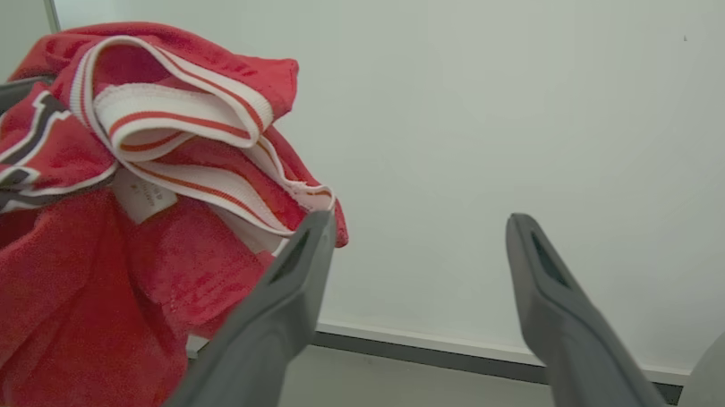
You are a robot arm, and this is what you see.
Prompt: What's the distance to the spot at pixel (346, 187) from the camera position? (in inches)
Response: 32.6

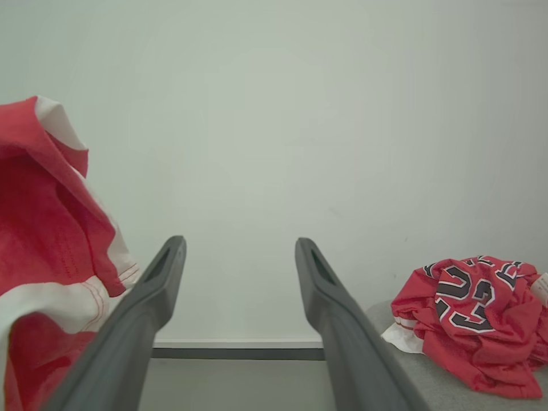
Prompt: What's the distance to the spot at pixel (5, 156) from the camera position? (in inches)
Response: 5.1

